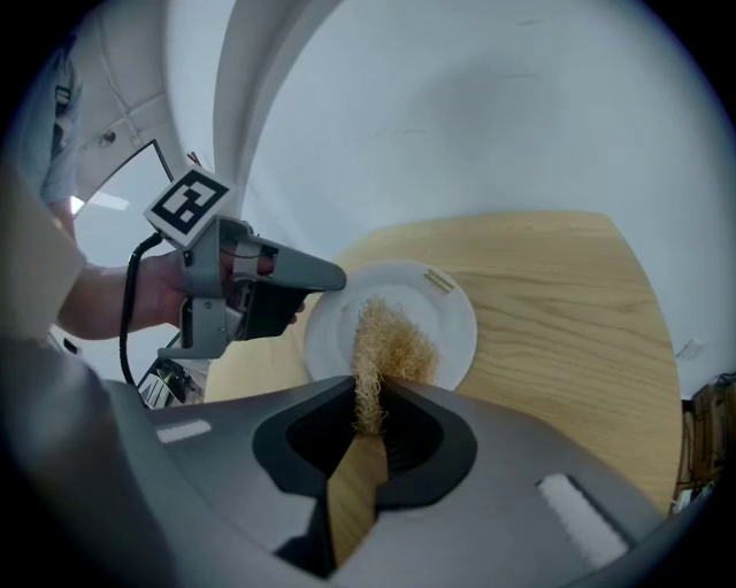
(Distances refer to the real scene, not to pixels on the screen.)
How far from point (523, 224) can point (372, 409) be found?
0.330 meters

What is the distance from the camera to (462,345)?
0.130 meters

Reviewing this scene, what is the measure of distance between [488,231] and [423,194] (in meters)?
0.189

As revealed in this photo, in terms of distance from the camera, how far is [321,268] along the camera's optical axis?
0.161m

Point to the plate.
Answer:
(443, 309)

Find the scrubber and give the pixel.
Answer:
(385, 339)

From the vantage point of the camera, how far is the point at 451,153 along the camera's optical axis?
0.266m

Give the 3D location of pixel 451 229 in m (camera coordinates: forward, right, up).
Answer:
(0.311, 0.158, 0.122)

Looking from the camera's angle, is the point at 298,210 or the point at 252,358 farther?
the point at 298,210

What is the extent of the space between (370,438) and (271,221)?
4.502 feet

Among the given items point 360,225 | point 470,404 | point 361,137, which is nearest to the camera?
point 470,404

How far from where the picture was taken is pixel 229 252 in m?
0.118

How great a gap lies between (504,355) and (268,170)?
104.9cm

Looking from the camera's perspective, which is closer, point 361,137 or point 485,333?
point 485,333

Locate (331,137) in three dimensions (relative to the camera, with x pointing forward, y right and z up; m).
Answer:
(0.388, -0.108, 0.434)

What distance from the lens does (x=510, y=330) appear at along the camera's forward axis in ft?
0.391

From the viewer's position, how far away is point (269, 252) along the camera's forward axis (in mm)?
135

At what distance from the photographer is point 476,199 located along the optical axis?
299mm

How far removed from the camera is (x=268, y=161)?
630mm
